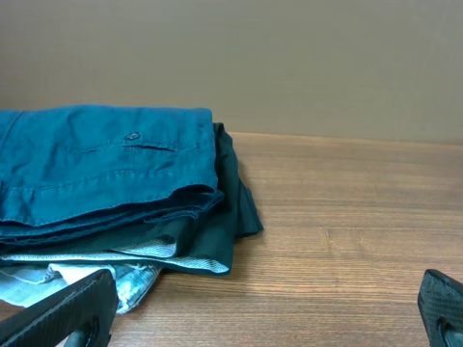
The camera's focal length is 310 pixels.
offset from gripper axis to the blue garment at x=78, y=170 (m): 0.184 left, then 0.055 down
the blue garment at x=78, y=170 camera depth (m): 0.298
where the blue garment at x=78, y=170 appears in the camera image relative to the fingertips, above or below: above
